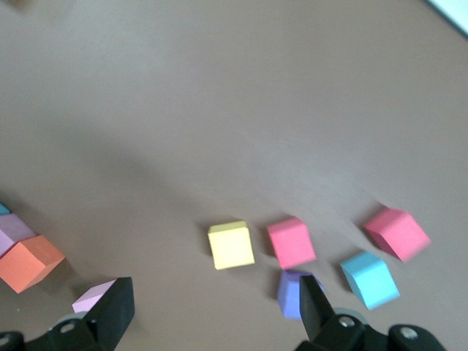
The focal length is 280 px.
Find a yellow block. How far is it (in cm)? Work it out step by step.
Position in the image: (232, 244)
Opposite edges: (210, 248), (251, 241)
Apparent span = sqrt((251 - 210)^2 + (248 - 241)^2) = 42 px
Physical span ≈ 6.6 cm
Distance from the camera = focal length * physical span / apparent span = 280 * 6.6 / 42 = 44.0 cm
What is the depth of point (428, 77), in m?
0.511
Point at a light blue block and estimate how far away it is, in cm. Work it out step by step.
Position in the image: (370, 278)
Opposite edges: (351, 288), (389, 270)
Apparent span = sqrt((389 - 351)^2 + (288 - 270)^2) = 42 px
Physical span ≈ 7.3 cm
Distance from the camera = focal length * physical span / apparent span = 280 * 7.3 / 42 = 48.7 cm
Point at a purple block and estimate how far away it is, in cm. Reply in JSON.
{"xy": [292, 291], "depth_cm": 46.1}
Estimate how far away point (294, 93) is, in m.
0.509
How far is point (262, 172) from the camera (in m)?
0.514
